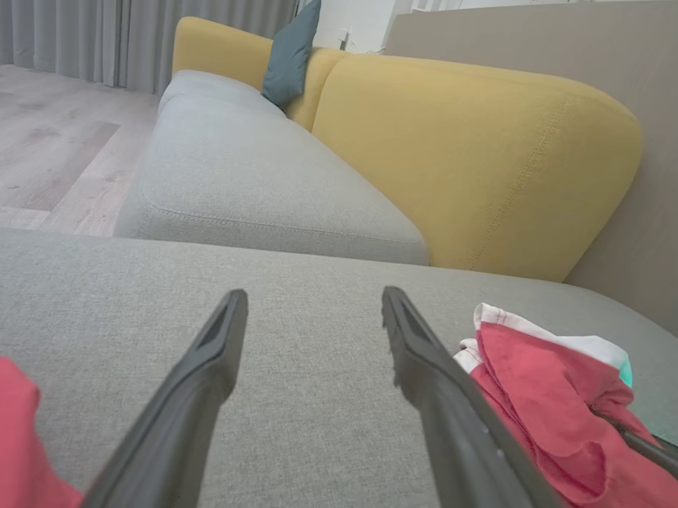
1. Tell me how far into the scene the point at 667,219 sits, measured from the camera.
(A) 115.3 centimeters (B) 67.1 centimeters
(B)
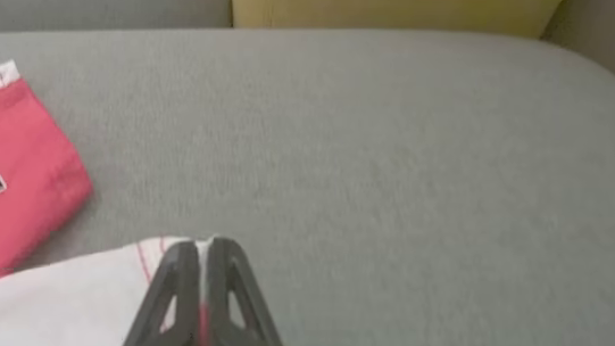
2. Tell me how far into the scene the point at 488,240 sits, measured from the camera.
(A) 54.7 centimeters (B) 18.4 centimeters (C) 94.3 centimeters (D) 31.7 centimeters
(D)
